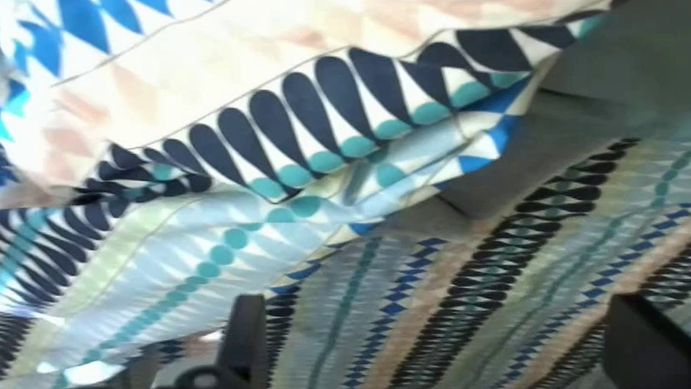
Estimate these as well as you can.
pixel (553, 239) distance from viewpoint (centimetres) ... 76.9
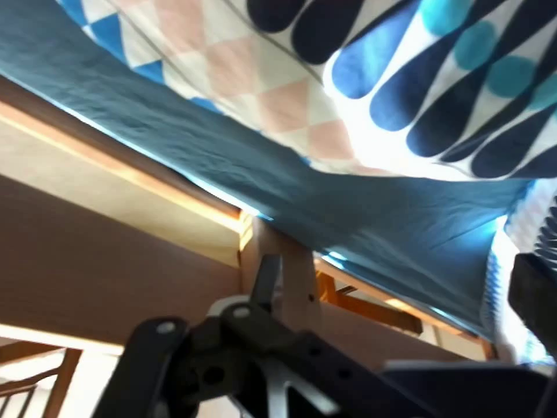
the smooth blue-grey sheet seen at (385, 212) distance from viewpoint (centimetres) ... 60.1
